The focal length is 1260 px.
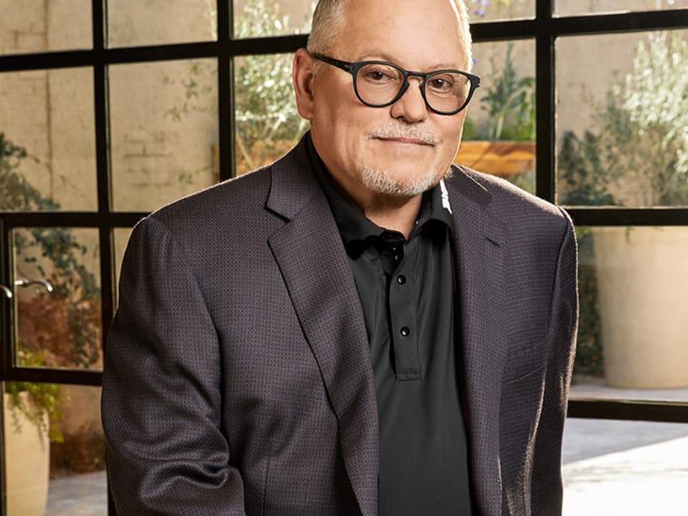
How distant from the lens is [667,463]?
3.09 m

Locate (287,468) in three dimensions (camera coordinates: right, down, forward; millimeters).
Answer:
(-79, 292, 1747)

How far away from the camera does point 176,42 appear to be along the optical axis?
3.67 meters

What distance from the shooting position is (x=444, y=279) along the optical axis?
188cm

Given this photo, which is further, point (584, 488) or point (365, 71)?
point (584, 488)

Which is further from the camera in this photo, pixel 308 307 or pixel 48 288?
pixel 48 288

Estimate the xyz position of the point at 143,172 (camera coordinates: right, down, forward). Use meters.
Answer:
(-0.60, -0.26, 3.75)

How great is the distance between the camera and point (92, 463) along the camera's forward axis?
13.0 ft

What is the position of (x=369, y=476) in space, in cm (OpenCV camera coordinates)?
(3, 30, 171)

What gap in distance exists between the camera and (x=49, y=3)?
3.88m

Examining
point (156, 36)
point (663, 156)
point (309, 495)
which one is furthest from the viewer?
point (156, 36)

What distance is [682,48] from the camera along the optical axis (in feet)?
9.89

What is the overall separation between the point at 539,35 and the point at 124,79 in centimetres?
129

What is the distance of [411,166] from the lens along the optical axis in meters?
1.78

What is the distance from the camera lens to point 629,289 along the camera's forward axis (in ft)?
10.3

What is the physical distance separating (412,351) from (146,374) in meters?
0.38

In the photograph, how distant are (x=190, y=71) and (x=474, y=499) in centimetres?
216

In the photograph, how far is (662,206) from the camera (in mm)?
3065

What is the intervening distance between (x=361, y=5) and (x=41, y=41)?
2.37 metres

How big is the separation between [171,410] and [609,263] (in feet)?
5.57

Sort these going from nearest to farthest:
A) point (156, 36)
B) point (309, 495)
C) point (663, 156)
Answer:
point (309, 495)
point (663, 156)
point (156, 36)

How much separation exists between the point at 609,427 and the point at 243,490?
1.61m

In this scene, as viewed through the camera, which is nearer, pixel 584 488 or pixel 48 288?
pixel 584 488
